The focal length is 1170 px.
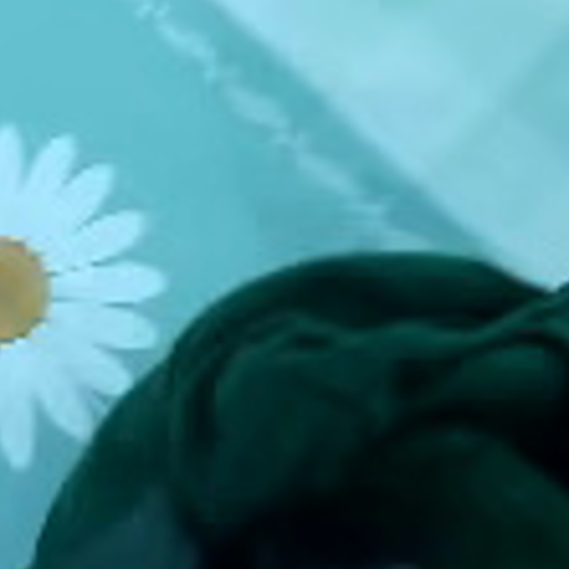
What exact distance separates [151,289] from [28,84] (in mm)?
93

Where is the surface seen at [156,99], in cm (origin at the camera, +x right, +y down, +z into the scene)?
(-4.7, -6.7, 42.5)

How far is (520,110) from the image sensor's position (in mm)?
401

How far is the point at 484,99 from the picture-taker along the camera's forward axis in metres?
0.403

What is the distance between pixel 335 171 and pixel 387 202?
2.1 centimetres

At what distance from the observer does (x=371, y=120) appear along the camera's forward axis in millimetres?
409

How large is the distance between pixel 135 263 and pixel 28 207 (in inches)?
1.87

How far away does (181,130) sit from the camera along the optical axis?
0.421 meters

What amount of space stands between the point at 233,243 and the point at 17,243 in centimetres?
8.2

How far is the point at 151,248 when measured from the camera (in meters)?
0.419

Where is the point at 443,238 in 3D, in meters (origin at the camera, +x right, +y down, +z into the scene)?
(0.053, -0.016, 0.400)

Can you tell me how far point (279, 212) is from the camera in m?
0.411

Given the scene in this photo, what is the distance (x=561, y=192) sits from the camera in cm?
39.4

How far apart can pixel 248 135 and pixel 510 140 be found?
0.297 ft

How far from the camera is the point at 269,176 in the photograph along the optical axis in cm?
41.3

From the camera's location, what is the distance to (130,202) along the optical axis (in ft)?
1.384

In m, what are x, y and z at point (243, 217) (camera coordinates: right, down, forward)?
(-0.015, -0.024, 0.414)

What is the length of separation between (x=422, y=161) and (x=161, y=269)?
0.099 m
